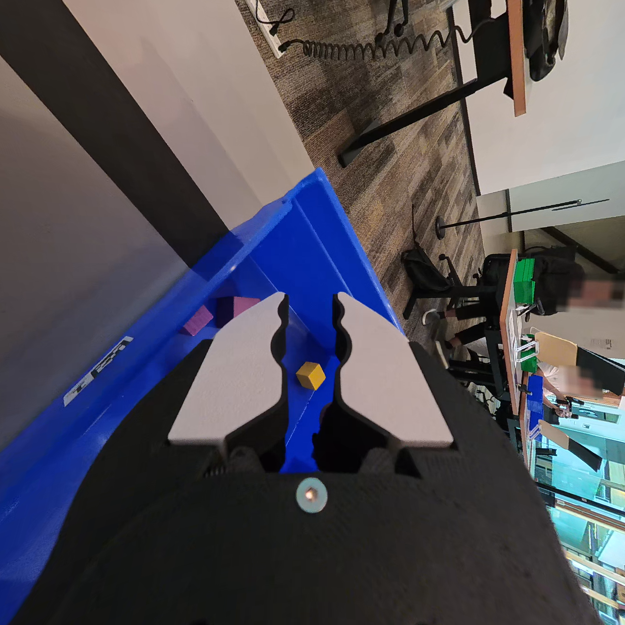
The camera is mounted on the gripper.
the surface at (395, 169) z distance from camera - 202.7 centimetres
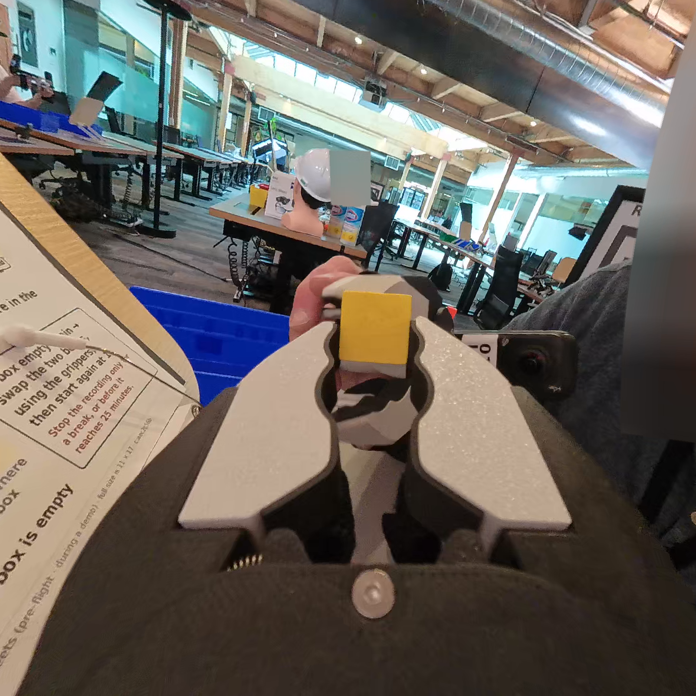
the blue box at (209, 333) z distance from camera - 57.7 centimetres
